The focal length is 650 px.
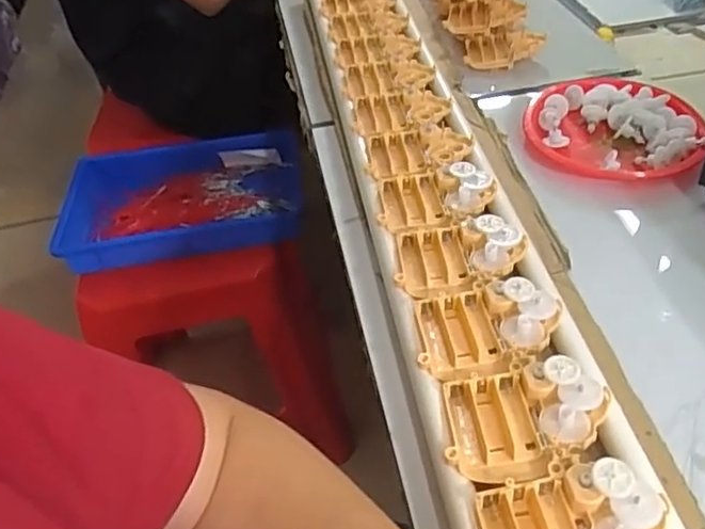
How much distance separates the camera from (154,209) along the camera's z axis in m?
1.147

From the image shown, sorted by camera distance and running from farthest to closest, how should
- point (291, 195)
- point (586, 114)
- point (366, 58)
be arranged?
point (291, 195) > point (366, 58) > point (586, 114)

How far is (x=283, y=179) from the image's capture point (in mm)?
1216

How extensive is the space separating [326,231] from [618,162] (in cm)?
83.4

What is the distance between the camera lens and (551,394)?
1.313ft

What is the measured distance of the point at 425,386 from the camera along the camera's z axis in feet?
1.408

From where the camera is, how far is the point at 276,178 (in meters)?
1.214

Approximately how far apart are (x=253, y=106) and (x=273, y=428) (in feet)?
3.305

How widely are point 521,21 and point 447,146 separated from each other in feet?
1.091

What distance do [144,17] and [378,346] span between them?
1032 millimetres

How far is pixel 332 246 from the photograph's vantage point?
1377mm

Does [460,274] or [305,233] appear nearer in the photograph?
[460,274]

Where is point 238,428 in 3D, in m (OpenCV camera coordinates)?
(-0.060, 0.087, 0.369)

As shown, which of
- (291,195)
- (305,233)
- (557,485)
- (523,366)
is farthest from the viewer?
(305,233)

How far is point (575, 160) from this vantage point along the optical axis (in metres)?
0.627

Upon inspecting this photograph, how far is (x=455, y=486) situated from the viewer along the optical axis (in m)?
0.381

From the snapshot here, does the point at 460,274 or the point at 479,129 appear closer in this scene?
the point at 460,274

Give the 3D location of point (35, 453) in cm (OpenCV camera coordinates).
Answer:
(-9.8, 5.9, 22.3)

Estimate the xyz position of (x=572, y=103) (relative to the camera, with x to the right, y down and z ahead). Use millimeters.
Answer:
(240, -176, 681)

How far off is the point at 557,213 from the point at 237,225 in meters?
0.544

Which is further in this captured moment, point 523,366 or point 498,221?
point 498,221

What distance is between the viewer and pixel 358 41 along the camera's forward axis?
0.799 metres

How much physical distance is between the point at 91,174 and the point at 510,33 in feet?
2.575
